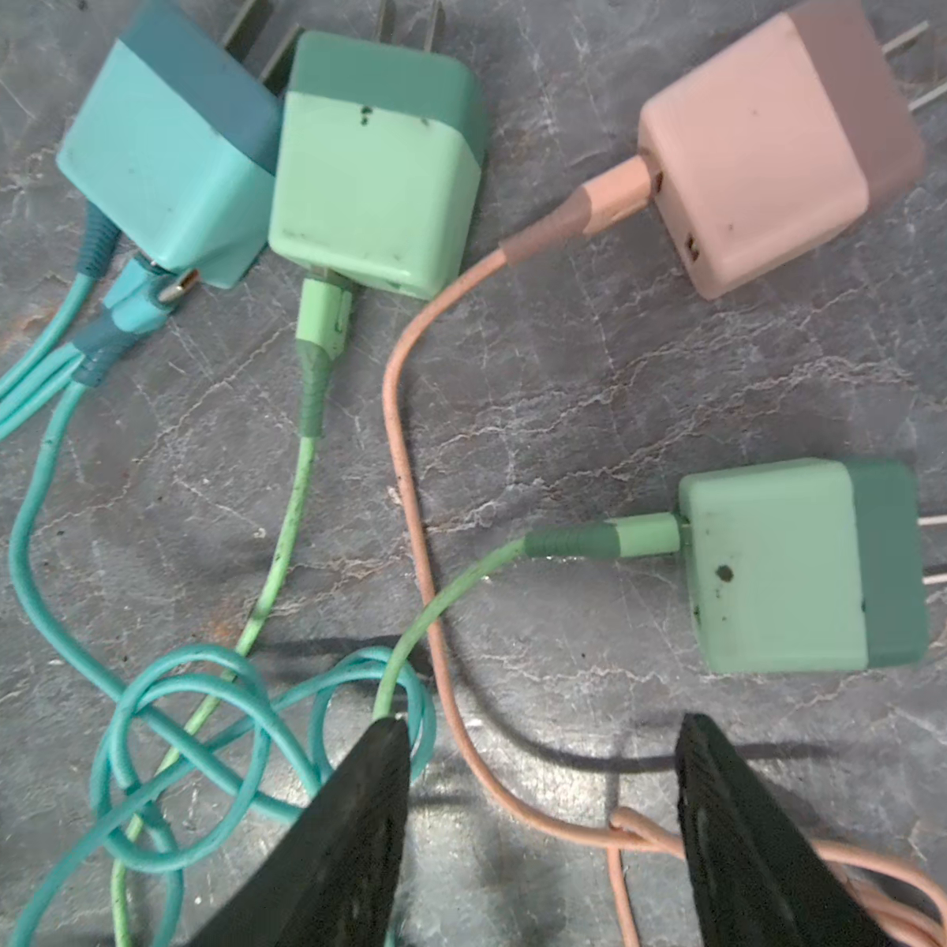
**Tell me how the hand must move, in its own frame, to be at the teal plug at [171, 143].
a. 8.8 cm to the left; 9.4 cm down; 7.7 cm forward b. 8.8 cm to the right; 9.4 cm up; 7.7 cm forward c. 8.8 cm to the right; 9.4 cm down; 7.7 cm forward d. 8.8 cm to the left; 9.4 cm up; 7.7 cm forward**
d. 8.8 cm to the left; 9.4 cm up; 7.7 cm forward

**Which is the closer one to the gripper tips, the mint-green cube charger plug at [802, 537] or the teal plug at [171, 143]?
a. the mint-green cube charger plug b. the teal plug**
a. the mint-green cube charger plug

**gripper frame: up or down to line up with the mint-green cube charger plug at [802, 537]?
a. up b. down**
a. up

